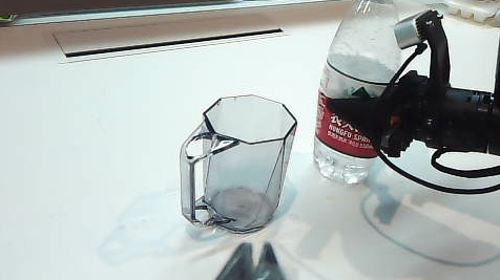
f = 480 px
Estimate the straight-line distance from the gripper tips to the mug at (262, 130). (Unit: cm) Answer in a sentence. The gap from the gripper tips to the mug is around 36.3 centimeters.
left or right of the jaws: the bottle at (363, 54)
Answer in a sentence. Horizontally, the bottle at (363, 54) is offset from the gripper to the right.
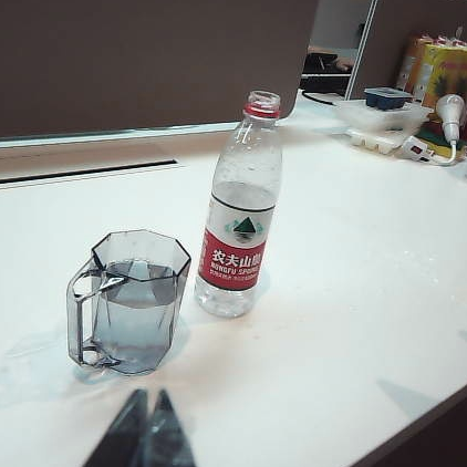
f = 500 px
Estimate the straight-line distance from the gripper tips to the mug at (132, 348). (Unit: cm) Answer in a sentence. The gap from the gripper tips to the mug is around 34.1 centimeters.
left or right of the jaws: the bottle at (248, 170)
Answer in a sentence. Horizontally, the bottle at (248, 170) is offset from the gripper to the right.
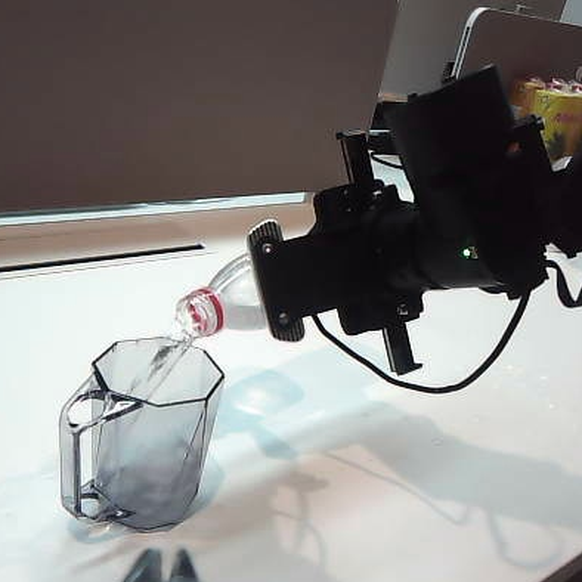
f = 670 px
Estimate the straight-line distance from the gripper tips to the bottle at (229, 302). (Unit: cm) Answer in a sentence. The gap from the gripper tips to the bottle at (229, 302) is around 38.0 centimeters.
